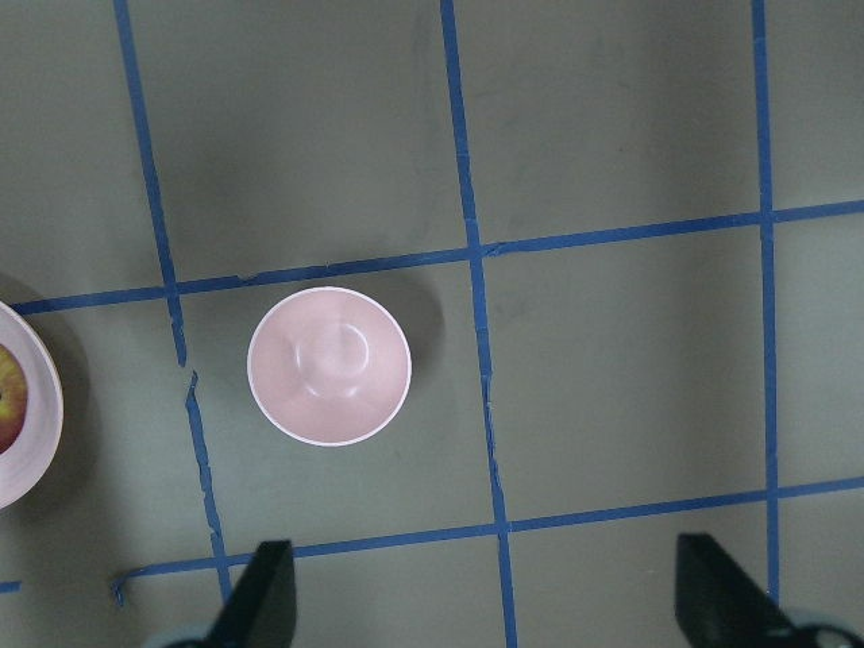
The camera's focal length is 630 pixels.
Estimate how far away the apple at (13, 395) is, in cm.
52.7
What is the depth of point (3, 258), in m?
0.491
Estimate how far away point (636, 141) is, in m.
0.489
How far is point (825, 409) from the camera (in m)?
0.526
